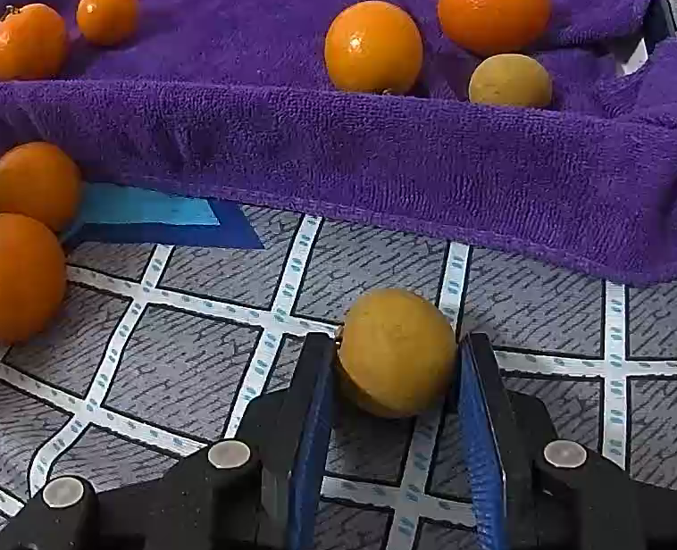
Q: Which is at a greater distance from the camera, the spot at x=629, y=504 or the spot at x=23, y=465? Answer in a sentence.
A: My answer is the spot at x=23, y=465.
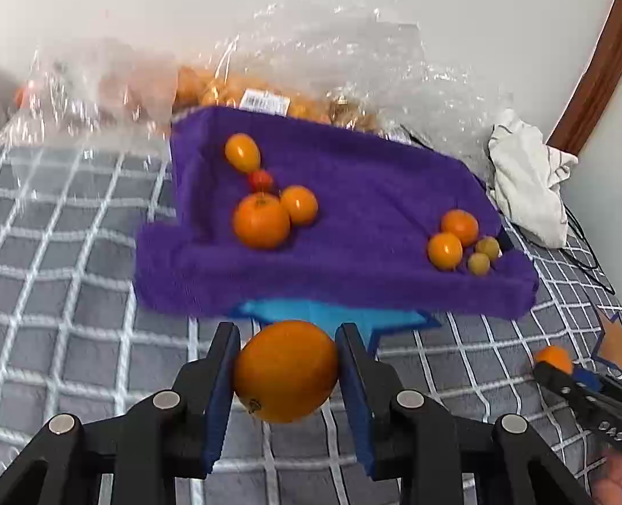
Q: Which is at a greater distance from the camera, the spot at x=508, y=314 or the spot at x=203, y=205? Answer in a sentence.
A: My answer is the spot at x=508, y=314.
